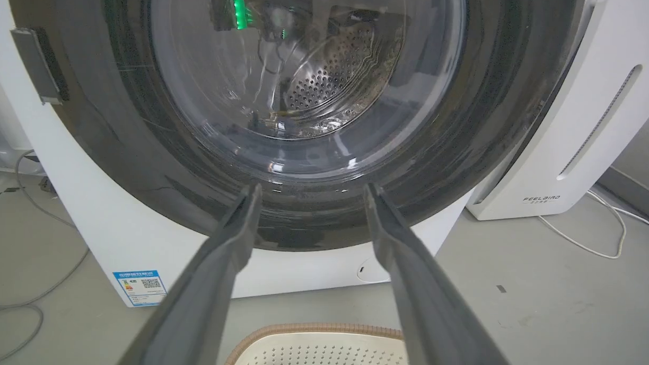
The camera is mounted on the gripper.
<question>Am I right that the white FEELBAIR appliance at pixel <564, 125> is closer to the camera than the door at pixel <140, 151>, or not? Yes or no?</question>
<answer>no</answer>
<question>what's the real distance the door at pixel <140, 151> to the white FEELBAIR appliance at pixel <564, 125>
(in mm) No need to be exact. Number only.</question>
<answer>841</answer>
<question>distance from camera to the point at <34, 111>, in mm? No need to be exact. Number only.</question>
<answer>239</answer>
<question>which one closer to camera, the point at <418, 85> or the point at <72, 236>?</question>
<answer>point at <418, 85></answer>
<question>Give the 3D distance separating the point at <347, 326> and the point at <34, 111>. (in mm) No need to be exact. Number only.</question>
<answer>458</answer>
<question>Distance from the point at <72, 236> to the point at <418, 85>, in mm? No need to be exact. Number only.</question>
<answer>848</answer>
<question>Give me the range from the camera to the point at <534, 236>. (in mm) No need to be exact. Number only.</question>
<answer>797</answer>
